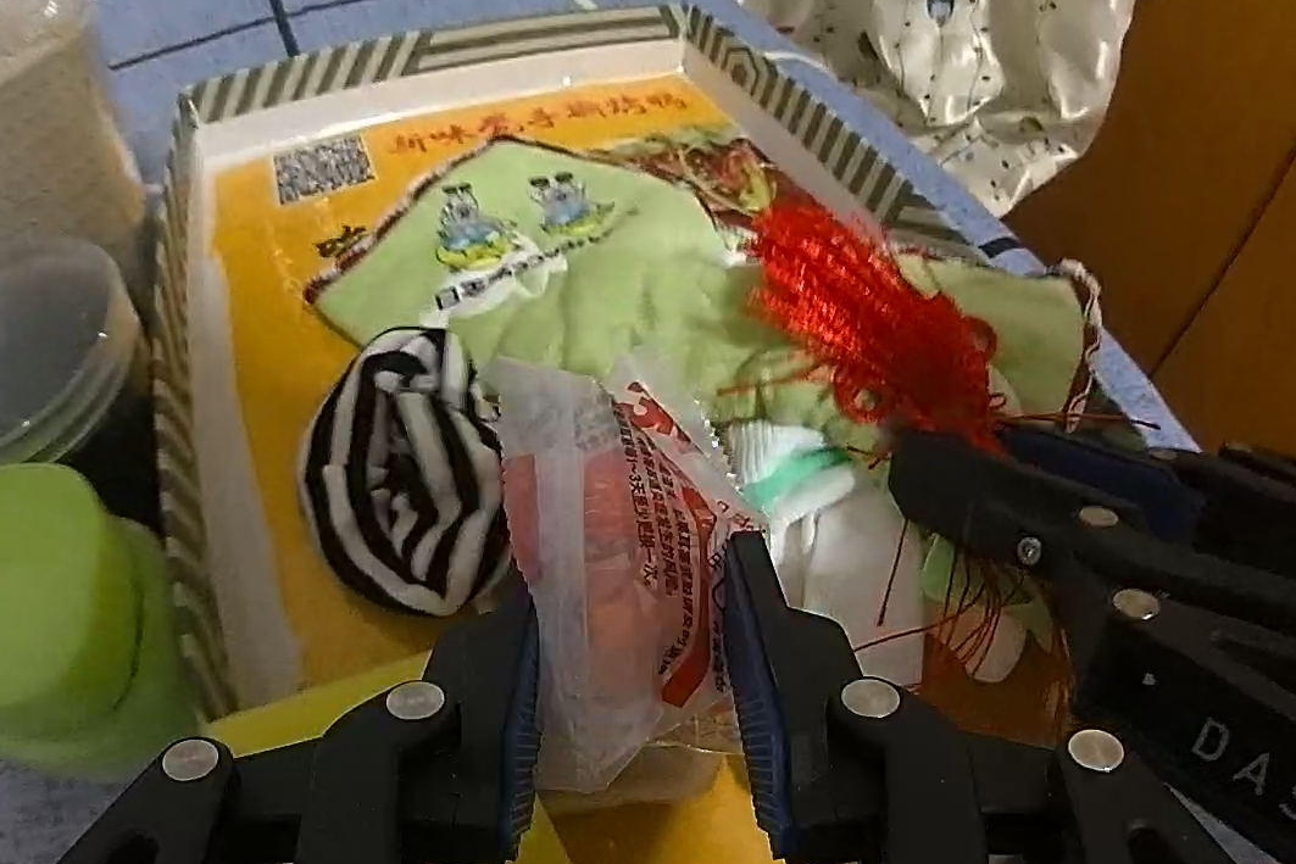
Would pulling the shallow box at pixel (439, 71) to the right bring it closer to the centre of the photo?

Yes.

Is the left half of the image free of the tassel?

Yes.

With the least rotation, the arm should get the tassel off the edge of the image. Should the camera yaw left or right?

Left.

